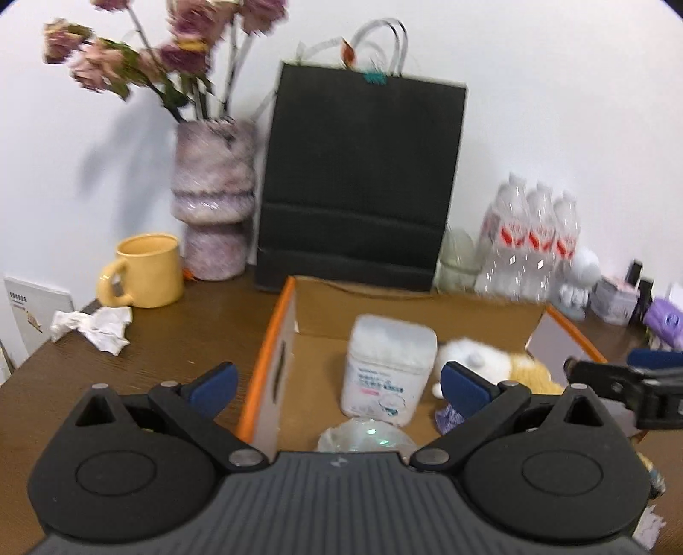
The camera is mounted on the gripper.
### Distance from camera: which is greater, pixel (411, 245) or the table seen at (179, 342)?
Pixel (411, 245), by depth.

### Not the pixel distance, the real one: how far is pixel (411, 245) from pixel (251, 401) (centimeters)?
That's roughly 31.9 cm.

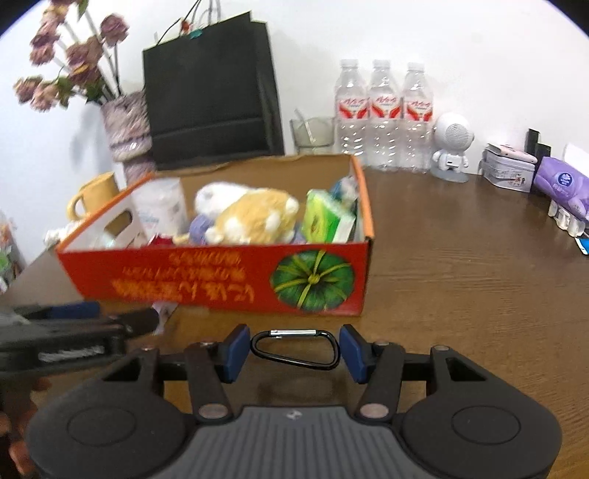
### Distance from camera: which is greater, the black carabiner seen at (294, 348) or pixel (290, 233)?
Pixel (290, 233), by depth.

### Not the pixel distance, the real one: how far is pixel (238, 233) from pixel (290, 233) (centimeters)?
That's roughly 7.7 cm.

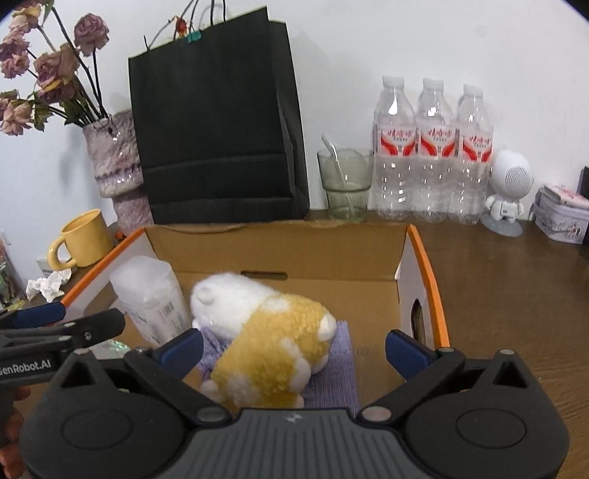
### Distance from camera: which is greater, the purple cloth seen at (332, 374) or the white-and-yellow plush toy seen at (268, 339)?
The purple cloth, by depth.

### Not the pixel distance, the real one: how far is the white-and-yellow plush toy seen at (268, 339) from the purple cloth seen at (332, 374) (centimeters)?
That's roughly 7.1 cm.

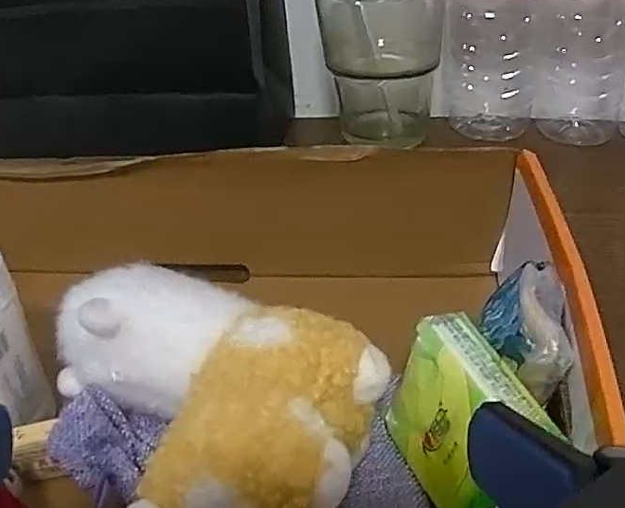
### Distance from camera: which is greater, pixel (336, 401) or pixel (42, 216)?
Pixel (42, 216), by depth.

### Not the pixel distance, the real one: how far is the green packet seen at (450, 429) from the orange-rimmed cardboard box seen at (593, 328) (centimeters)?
That's roughly 5.7 cm.

